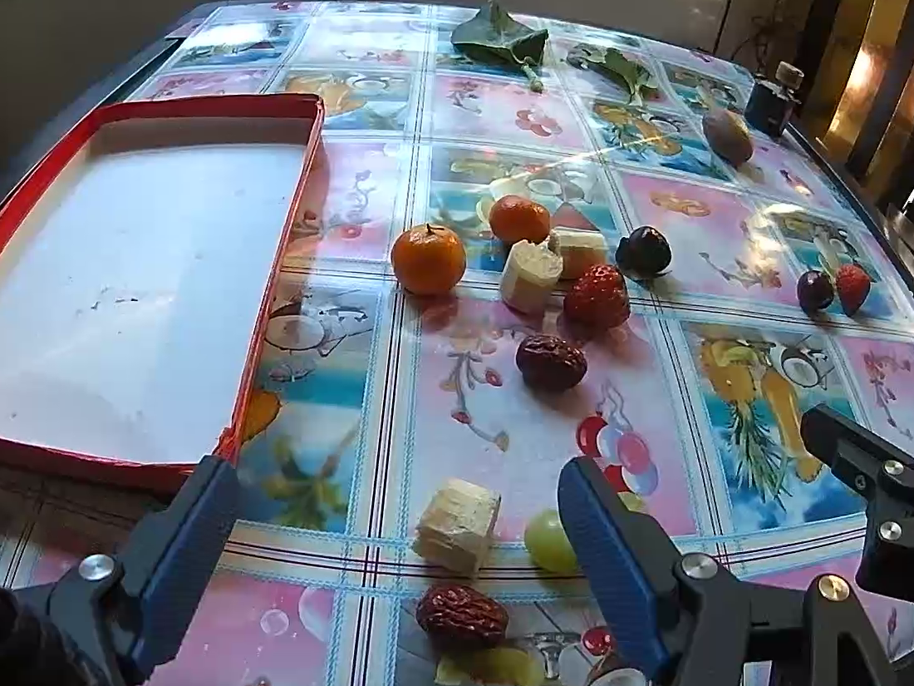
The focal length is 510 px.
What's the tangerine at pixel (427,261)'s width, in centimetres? 3.6 centimetres
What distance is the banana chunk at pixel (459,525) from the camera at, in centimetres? 15.0 centimetres
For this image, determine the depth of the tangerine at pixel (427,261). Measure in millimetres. 238 millimetres
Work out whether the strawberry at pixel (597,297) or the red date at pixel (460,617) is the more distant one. the strawberry
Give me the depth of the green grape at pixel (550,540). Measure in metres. 0.157 metres
